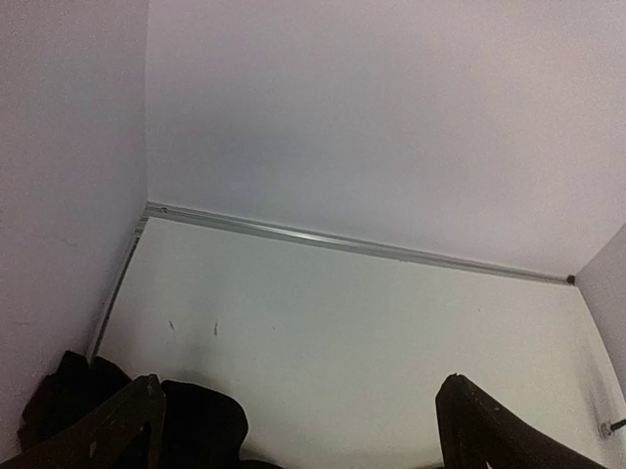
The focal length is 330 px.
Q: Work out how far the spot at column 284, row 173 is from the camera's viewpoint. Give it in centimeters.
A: 54.7
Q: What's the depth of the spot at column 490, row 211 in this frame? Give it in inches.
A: 23.7
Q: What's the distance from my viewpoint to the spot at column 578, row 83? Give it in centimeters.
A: 40.1
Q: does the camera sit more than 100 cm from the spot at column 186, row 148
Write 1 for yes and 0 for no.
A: 0
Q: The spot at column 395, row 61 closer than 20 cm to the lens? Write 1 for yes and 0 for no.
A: 0
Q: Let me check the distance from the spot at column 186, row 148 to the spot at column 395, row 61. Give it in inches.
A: 13.8
